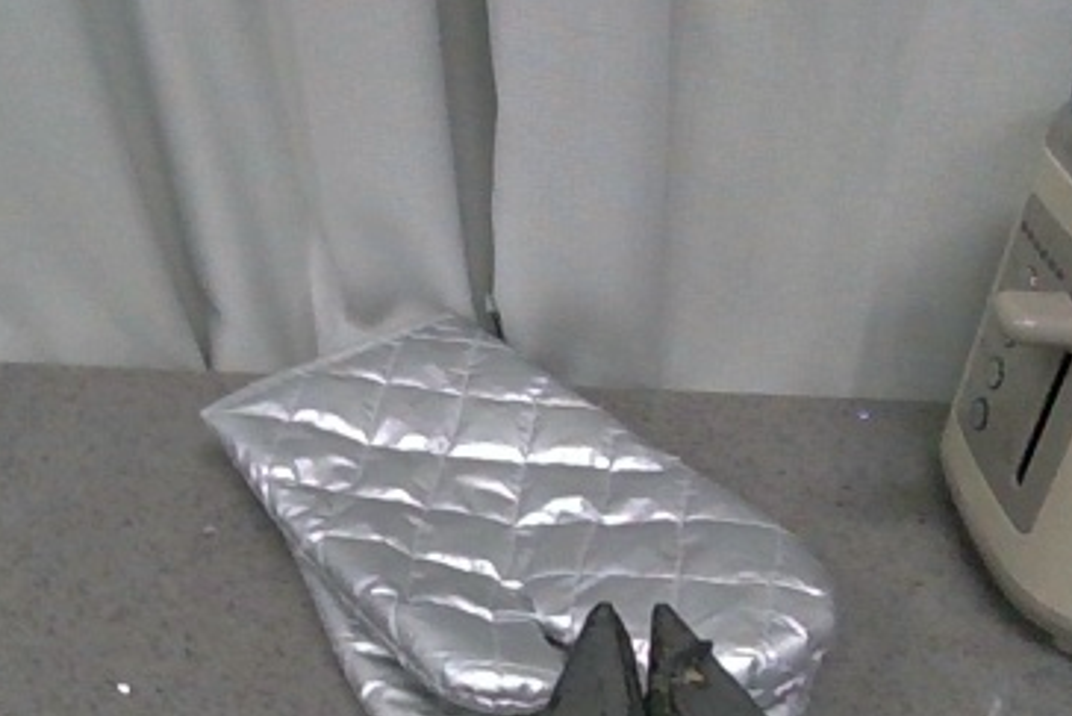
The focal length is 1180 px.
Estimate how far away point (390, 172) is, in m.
0.557
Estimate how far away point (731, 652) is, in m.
0.413
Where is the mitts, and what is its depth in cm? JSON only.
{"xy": [505, 531], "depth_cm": 48.8}
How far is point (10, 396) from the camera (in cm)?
60.9
